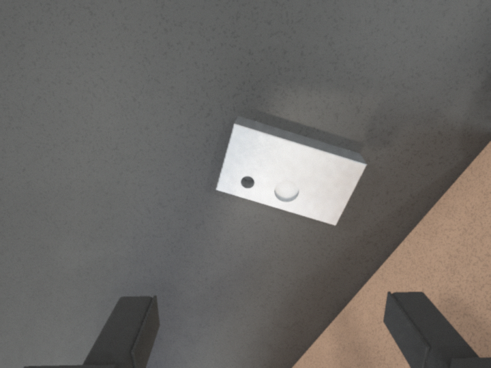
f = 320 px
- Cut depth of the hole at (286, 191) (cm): 0.3
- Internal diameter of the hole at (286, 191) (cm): 1.4
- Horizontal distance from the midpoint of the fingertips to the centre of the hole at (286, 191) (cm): 0.9
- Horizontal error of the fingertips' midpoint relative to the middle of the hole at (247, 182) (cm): 1.9
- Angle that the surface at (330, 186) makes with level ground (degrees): 0
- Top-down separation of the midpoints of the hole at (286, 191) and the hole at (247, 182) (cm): 2.2
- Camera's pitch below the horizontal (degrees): 63
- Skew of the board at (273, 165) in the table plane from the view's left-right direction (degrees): 16
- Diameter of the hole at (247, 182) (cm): 0.8
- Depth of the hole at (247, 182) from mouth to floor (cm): 1.1
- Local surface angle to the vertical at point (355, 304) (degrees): 0
